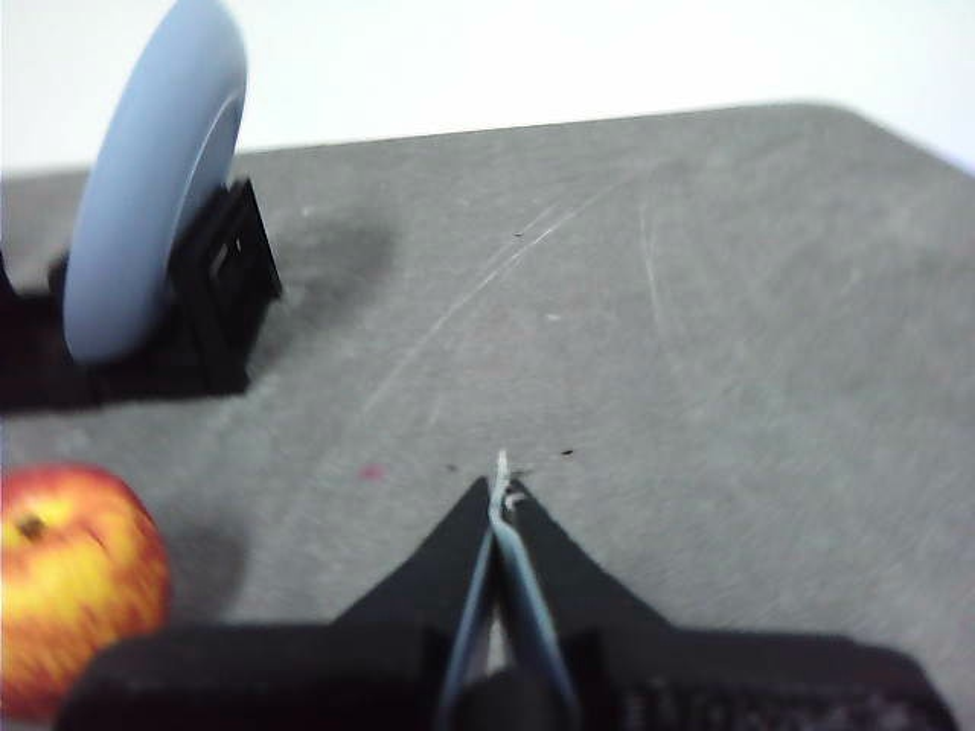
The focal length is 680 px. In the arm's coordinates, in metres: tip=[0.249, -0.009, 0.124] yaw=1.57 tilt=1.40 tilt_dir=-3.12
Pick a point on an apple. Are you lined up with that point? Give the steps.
Apple: pixel (86, 567)
Where the gripper would land if lowered vertically: below the image
Error right in the image: about -0.129 m
Error up in the image: about 0.043 m
Image right, in the arm's axes = (cos(yaw), sin(yaw)) = (cos(1.57), sin(1.57)) = (0.001, 1.000)
Image up, in the arm's axes = (-sin(yaw), cos(yaw)) = (-1.000, 0.001)
Move = error right * image right + error up * image up = -0.129 * (0.001, 1.000) + 0.043 * (-1.000, 0.001) = (-0.043, -0.129) m
Goal = tip + move = (0.249, -0.009) + (-0.043, -0.129) = (0.206, -0.138) m
Distance to move = sqrt((-0.043)^2 + (-0.129)^2) = 0.136 m
Lined up (within 0.02 m)? 0.136 >= 0.02, so no
